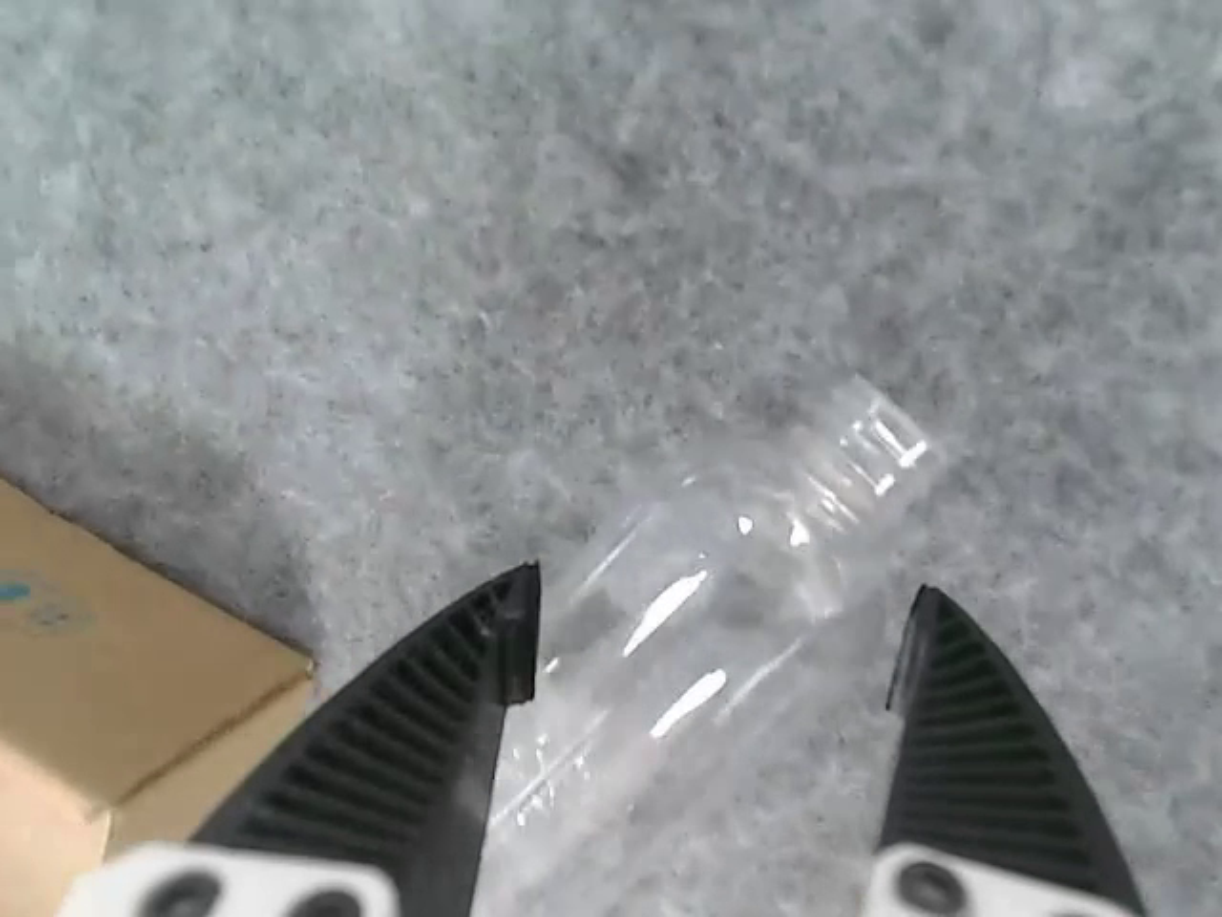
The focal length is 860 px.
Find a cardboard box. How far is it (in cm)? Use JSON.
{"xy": [142, 698], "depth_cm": 14.9}
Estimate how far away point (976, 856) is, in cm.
8.2
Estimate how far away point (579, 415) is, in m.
0.156
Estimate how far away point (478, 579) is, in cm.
16.8
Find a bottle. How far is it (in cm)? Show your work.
Pixel: (690, 600)
Edge pixels: (578, 555), (742, 713)
Size in the image = sqrt((742 - 578)^2 + (713 - 555)^2) = 228 px
Real size ≈ 4.2 cm
Distance from the camera = focal length * real size / size in the image = 860 * 4.2 / 228 = 15.8 cm
